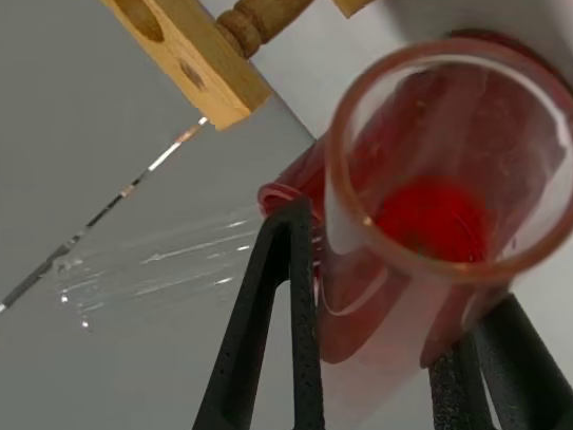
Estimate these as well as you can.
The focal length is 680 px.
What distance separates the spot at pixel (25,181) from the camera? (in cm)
Approximately 37.5 cm
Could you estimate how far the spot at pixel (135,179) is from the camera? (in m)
Approximately 0.394 m
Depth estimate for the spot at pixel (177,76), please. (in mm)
Approximately 204 mm
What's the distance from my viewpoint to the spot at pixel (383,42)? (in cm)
Approximately 28.5 cm
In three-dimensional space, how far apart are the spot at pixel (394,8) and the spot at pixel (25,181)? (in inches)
Approximately 8.8 in
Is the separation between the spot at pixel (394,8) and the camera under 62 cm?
Yes
